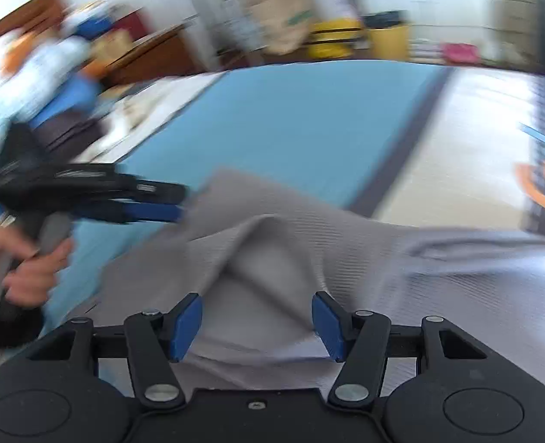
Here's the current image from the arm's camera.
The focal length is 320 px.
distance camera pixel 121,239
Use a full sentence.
Pixel 121,239 is at a depth of 35 cm.
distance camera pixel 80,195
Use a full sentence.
Pixel 80,195 is at a depth of 22 cm.
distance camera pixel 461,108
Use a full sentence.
Pixel 461,108 is at a depth of 32 cm.
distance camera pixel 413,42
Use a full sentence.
Pixel 413,42 is at a depth of 130 cm.
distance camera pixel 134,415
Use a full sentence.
Pixel 134,415 is at a depth of 5 cm.
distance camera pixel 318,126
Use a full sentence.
Pixel 318,126 is at a depth of 37 cm.
